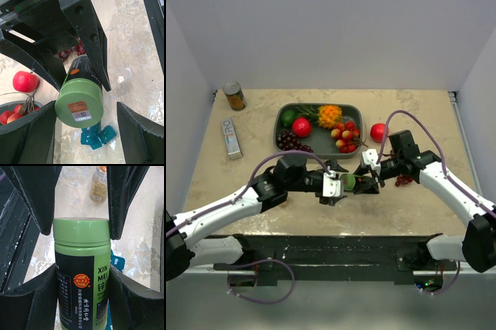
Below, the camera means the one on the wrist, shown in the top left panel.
the green bottle at (x=82, y=78) sideways distance from gripper (millimeters; count right as positive)	-5
the green bottle at (x=82, y=78) camera distance (millimeters)	140
